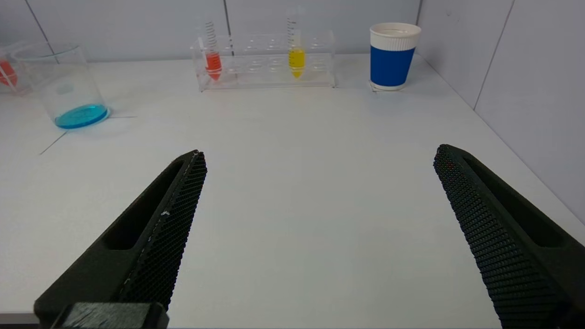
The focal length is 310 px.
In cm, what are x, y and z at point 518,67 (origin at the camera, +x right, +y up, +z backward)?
(26.4, 11.3, -35.0)

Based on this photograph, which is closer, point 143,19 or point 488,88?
point 488,88

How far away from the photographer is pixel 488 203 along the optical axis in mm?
89

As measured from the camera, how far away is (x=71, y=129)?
0.446 m

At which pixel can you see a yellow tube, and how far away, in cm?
(296, 54), 50.5 cm

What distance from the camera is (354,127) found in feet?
1.361

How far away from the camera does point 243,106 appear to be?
480mm

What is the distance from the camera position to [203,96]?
51.5cm

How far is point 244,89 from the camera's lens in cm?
53.2

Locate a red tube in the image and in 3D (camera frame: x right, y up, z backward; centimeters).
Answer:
[212,56], at (-13.4, 18.0, -51.0)

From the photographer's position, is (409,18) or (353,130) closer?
(353,130)

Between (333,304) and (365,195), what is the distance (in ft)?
0.405

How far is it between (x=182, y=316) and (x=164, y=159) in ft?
0.690

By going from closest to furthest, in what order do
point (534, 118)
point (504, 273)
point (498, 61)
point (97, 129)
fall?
1. point (504, 273)
2. point (534, 118)
3. point (498, 61)
4. point (97, 129)

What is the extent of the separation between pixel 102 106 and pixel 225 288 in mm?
384

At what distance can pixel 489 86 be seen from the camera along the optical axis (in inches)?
16.04

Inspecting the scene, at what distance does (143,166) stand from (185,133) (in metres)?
0.080

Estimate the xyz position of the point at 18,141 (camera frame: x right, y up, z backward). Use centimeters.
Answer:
(-37.9, 3.2, -42.4)

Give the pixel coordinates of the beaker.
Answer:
(66, 86)

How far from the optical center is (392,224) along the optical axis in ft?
0.907
